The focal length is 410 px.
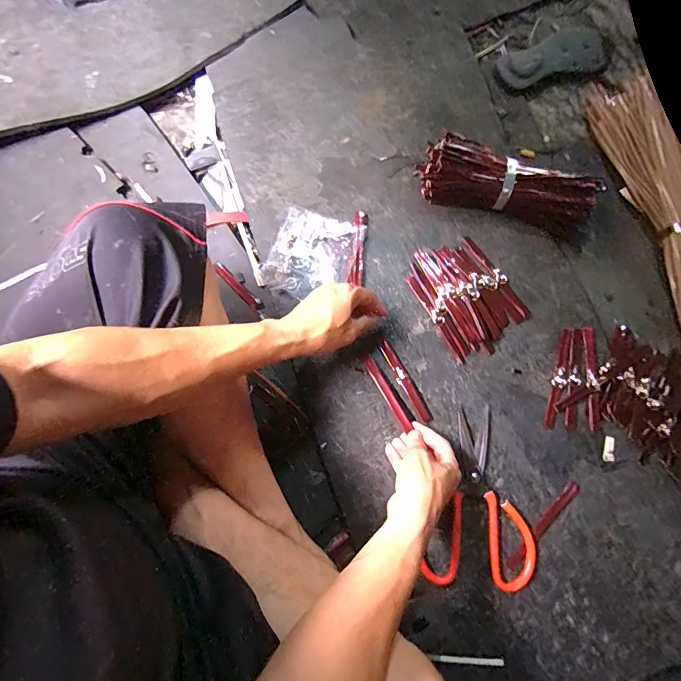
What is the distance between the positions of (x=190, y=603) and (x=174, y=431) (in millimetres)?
162

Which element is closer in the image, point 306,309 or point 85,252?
point 85,252

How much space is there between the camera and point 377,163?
63.0 cm

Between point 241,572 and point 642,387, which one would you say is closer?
point 241,572

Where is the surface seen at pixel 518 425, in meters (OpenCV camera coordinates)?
(0.236, 0.113, 0.545)

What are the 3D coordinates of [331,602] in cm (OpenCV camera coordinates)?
(-0.7, 21.6, 34.0)

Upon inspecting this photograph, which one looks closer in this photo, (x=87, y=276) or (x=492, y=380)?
(x=87, y=276)

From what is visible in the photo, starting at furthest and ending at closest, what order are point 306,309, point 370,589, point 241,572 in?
point 306,309, point 241,572, point 370,589

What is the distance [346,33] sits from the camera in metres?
0.669

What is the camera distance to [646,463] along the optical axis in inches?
20.66

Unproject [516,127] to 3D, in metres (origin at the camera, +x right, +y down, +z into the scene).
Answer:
(0.284, -0.342, 0.660)

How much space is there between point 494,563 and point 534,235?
0.441m

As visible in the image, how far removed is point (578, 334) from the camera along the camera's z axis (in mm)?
568

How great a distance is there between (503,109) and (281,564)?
719 millimetres

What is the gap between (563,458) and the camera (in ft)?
1.758

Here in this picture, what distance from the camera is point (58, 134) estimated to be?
615mm

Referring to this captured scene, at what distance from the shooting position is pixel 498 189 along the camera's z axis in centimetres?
58.8

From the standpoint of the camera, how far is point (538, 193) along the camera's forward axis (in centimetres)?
58.0

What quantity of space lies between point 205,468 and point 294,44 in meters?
0.651

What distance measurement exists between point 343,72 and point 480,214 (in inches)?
12.33

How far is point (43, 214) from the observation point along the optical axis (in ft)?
1.915

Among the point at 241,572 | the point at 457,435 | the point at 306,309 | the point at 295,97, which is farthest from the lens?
the point at 295,97

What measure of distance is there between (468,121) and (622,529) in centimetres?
61.3
